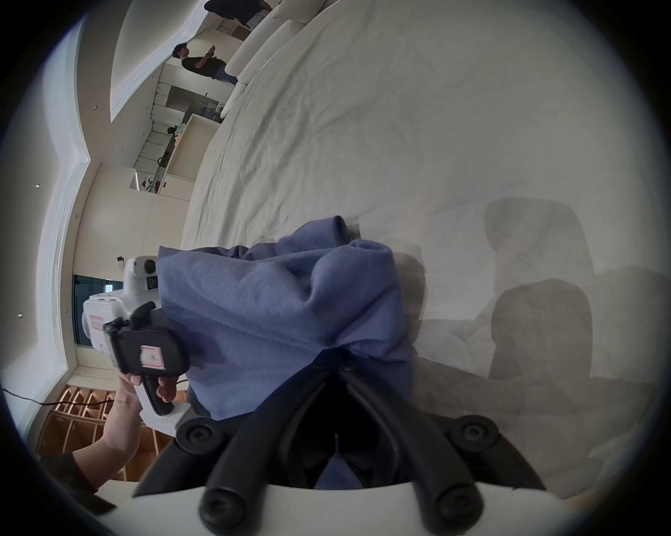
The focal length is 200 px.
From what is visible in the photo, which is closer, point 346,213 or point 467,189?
point 467,189

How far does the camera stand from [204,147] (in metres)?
3.129

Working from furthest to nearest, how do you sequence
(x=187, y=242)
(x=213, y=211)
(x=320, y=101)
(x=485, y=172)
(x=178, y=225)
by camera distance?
(x=178, y=225) > (x=187, y=242) > (x=213, y=211) > (x=320, y=101) > (x=485, y=172)

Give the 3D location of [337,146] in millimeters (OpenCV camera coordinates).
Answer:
(2, -90, 129)

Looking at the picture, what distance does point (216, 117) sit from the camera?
3.395 m

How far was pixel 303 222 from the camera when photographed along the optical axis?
0.478ft

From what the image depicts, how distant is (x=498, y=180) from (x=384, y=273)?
0.068 meters

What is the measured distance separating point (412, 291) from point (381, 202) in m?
0.051

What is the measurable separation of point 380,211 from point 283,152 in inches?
5.57

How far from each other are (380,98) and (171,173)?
4205 millimetres

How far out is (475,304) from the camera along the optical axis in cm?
7.0

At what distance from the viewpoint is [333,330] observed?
8.0cm

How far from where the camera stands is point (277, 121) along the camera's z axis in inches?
8.18

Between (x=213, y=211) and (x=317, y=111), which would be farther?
(x=213, y=211)

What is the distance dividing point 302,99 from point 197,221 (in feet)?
1.762

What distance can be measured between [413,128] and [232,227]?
247 millimetres

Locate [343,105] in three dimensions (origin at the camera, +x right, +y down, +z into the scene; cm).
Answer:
(0.6, -13.5, 12.9)

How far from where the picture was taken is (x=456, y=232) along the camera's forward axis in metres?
0.077

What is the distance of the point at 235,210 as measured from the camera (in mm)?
253

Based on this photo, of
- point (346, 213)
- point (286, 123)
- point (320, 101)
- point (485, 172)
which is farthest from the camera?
point (286, 123)

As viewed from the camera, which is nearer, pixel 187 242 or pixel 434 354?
pixel 434 354

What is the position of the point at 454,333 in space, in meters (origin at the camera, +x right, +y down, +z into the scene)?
(0.052, 0.029, 0.075)

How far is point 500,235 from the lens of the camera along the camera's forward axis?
6.4 centimetres
